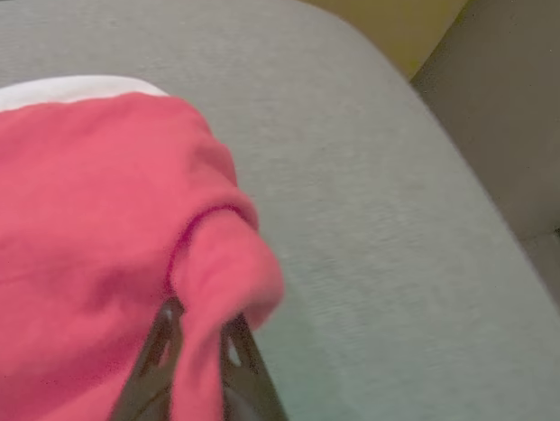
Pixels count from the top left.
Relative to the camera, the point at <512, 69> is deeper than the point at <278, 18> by 25 cm.
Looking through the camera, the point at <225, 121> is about 22 cm away.
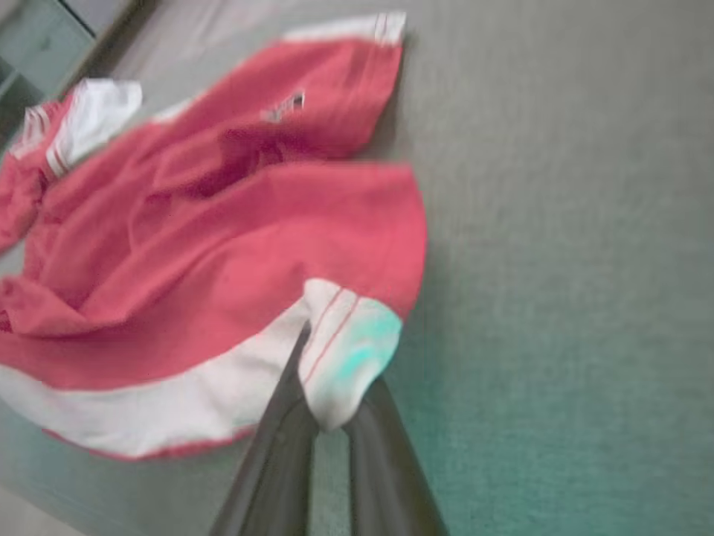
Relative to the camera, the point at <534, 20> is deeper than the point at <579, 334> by 9 cm.
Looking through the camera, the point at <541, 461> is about 12 cm away.
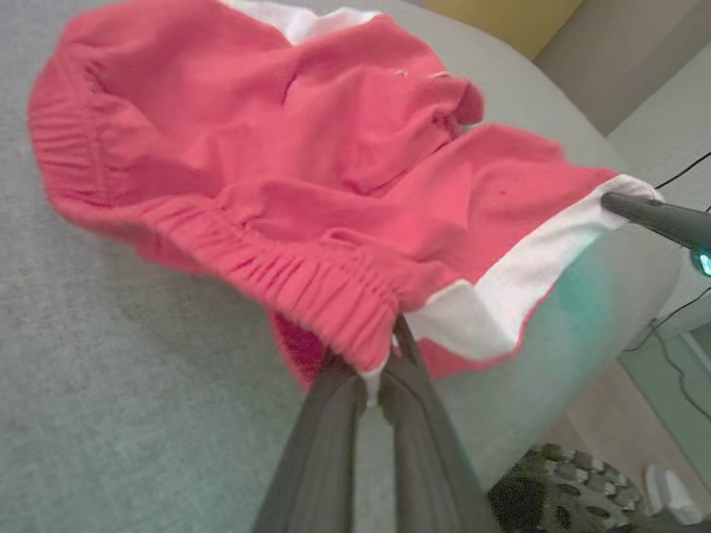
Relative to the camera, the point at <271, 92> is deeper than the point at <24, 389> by 9 cm.
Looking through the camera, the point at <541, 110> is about 50 cm away.
